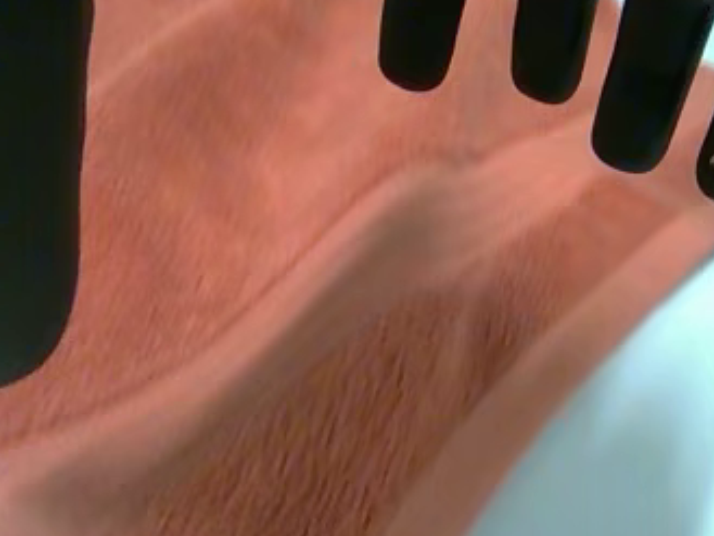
Checking point (183, 159) against point (70, 476), the one with less depth is point (70, 476).
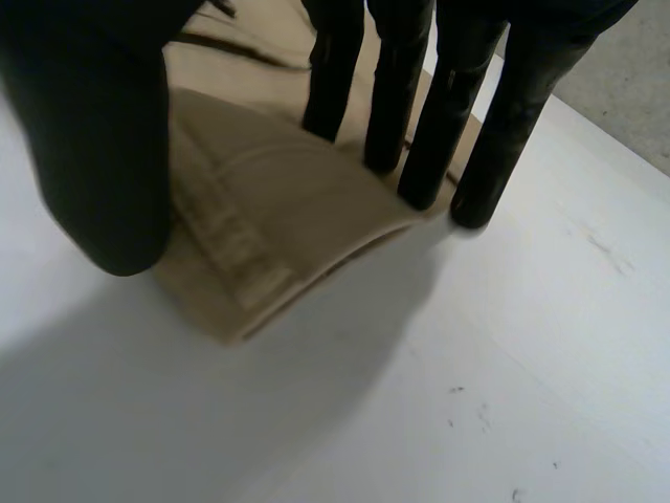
Checking point (200, 352) against point (652, 397), the one with less depth is point (200, 352).
